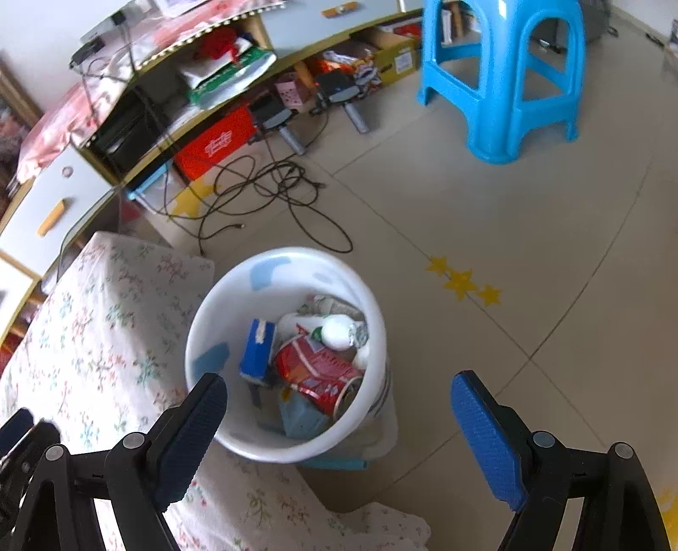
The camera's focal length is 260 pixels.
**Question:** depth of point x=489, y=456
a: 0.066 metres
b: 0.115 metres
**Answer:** a

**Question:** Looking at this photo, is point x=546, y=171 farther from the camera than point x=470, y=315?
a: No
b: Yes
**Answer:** b

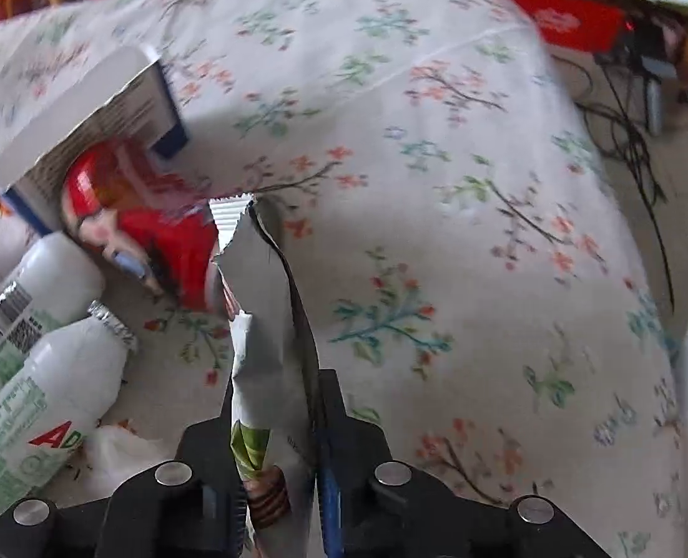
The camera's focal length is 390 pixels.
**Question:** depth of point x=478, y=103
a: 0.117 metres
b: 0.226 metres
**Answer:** b

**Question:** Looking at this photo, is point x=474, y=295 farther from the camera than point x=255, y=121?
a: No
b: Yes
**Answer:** a

